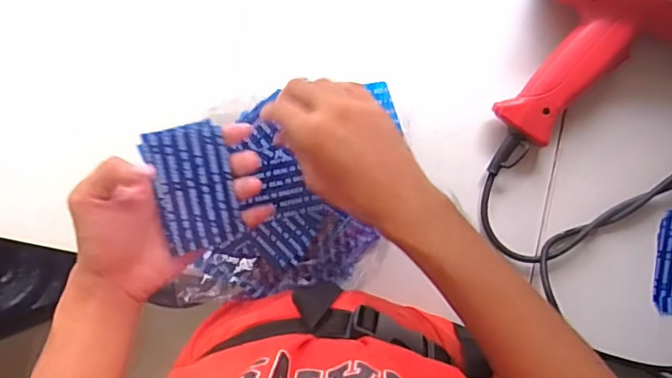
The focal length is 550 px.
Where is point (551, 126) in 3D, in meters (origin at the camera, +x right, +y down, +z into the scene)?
(0.198, -0.057, 0.495)

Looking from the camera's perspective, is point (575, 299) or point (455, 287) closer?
point (455, 287)

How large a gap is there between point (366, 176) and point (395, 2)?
0.28 metres

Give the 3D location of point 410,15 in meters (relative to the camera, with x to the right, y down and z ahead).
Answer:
(0.079, -0.182, 0.580)

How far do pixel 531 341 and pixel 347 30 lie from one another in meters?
0.39

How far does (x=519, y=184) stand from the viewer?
20.48 inches

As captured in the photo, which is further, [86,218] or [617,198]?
[617,198]

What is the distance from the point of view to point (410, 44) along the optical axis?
1.898ft

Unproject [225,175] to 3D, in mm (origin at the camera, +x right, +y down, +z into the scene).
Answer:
(-86, -10, 436)

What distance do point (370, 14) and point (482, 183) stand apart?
22.5cm

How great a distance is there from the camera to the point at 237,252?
0.50 meters

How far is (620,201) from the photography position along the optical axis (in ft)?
1.64

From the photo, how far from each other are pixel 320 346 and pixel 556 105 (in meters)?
0.30

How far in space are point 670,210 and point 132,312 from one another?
0.49 metres

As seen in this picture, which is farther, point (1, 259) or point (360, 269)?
point (1, 259)

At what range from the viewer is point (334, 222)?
19.30 inches

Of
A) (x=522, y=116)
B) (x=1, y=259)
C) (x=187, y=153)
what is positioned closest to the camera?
(x=187, y=153)

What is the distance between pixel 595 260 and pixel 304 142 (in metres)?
0.31

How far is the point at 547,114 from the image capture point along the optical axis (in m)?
0.49

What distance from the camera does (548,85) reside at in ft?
1.59

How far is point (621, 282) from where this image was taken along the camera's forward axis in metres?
0.51

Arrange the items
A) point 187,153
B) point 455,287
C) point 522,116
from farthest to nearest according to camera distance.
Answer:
point 522,116 > point 187,153 > point 455,287

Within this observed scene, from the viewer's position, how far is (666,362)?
505mm
